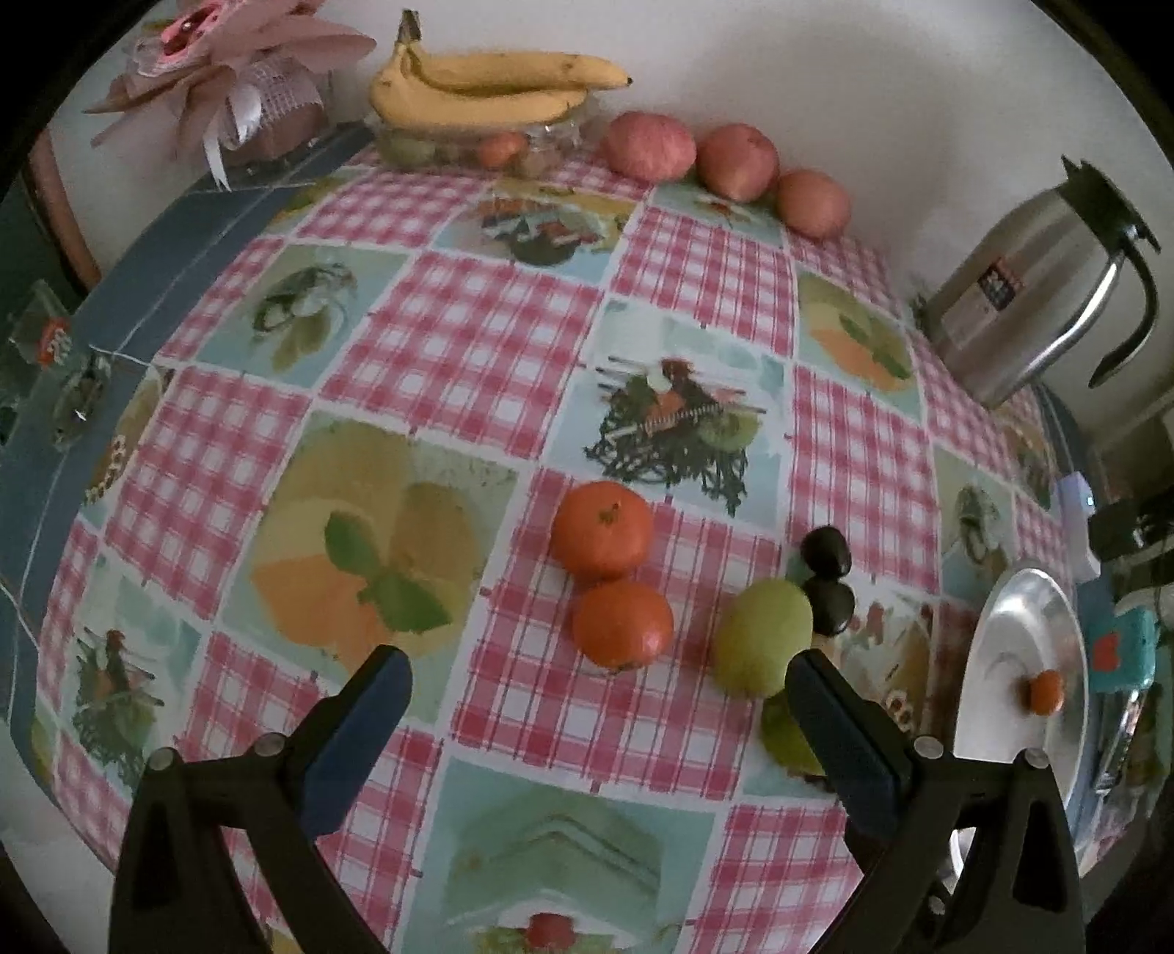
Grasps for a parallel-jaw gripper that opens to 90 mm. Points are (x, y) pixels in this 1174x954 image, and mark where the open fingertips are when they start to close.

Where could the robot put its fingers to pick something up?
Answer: [[584, 567], [646, 691]]

